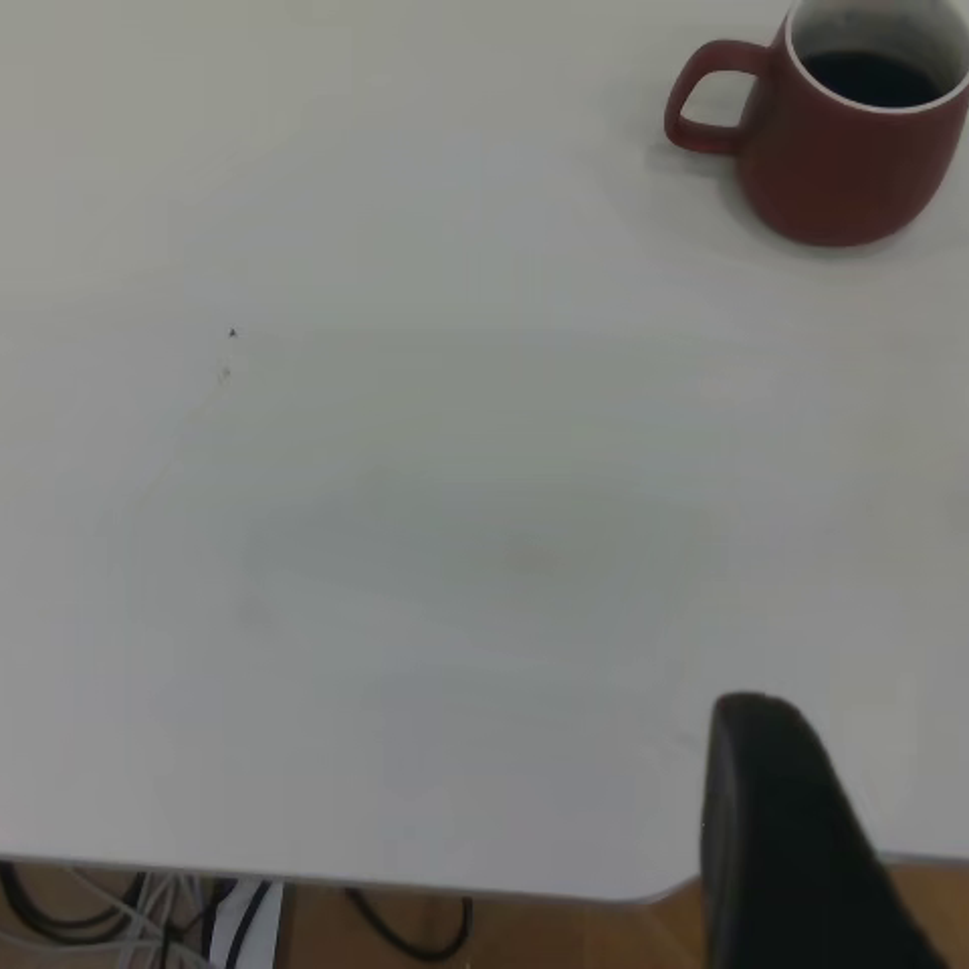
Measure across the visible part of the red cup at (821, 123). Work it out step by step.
Actual span ≈ 13.7 cm
Edge pixels: (665, 123), (963, 123)
Apparent span = 963 - 665 = 298 px
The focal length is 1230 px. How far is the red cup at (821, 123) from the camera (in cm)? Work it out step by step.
Depth = focal length · actual span / apparent span = 1230 · 13.7 / 298 = 56.5 cm
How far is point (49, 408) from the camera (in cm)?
56.5
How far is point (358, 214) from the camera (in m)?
0.611
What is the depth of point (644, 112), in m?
0.634
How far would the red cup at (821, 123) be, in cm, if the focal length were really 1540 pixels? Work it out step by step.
Depth = focal length · actual span / apparent span = 1540 · 13.7 / 298 = 70.8 cm
